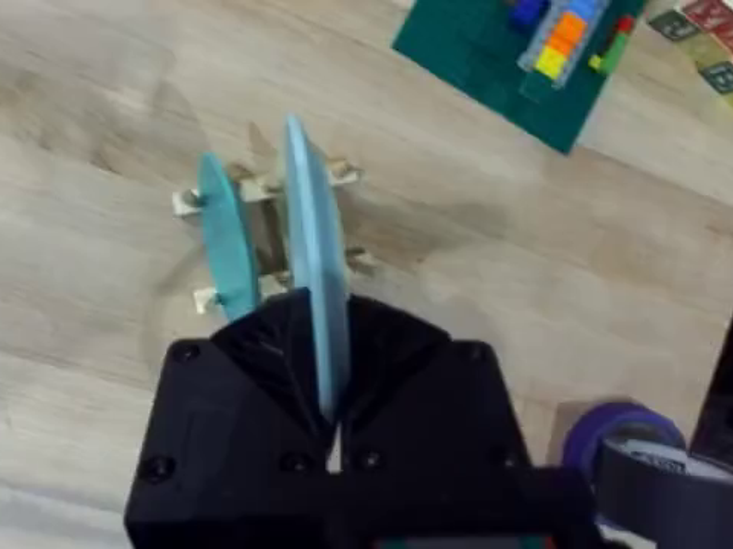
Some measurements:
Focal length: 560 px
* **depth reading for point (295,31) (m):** 0.39
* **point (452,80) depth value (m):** 0.42
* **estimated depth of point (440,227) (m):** 0.43
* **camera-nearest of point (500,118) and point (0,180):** point (0,180)
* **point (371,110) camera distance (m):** 0.41
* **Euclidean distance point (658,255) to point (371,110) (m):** 0.27
